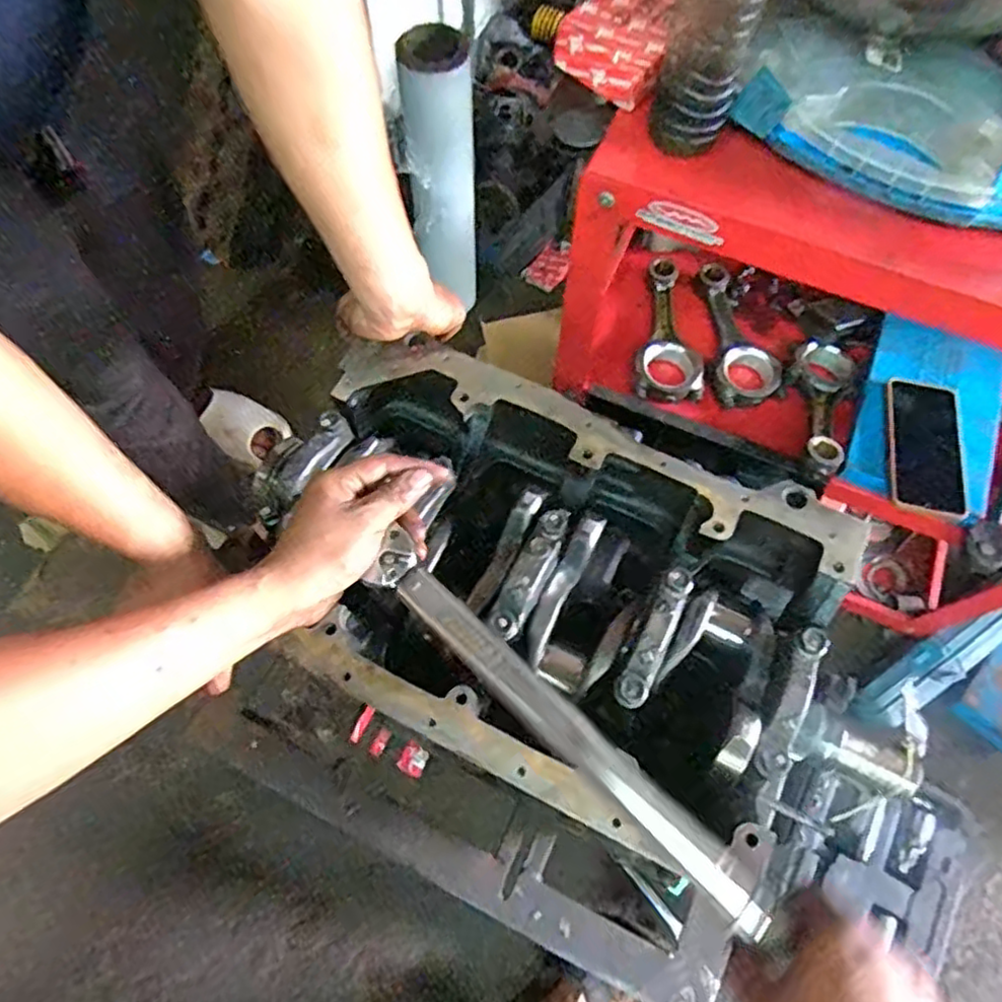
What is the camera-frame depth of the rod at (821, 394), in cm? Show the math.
Edge pixels: (832, 344), (813, 471)
Real size across the view ~ 15.4 cm
Size in pixels = sqrt((832 - 813)**2 + (471 - 344)**2) = 128 px
Focal length ~ 680 px
Depth = focal length * real size / size in pixels = 680 * 15.4 / 128 = 81.8 cm
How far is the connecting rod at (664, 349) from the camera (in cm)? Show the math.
Edge pixels: (669, 259), (668, 403)
Real size across the view ~ 18.6 cm
Size in pixels = sqrt((669 - 668)**2 + (403 - 259)**2) = 144 px
Depth = focal length * real size / size in pixels = 680 * 18.6 / 144 = 87.8 cm
